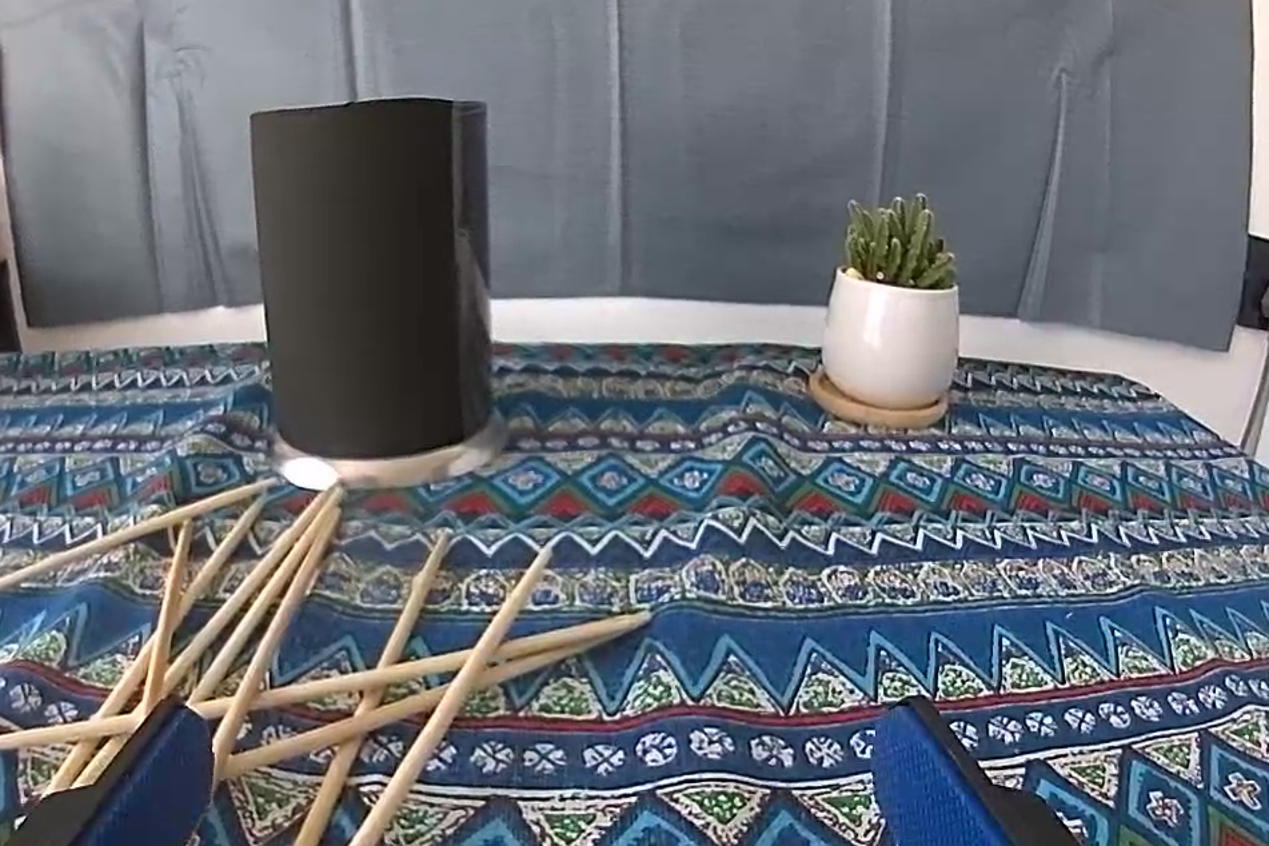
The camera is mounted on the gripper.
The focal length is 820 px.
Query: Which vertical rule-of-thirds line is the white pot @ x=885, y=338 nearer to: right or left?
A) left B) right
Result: B
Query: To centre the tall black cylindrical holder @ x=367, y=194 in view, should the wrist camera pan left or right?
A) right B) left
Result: B
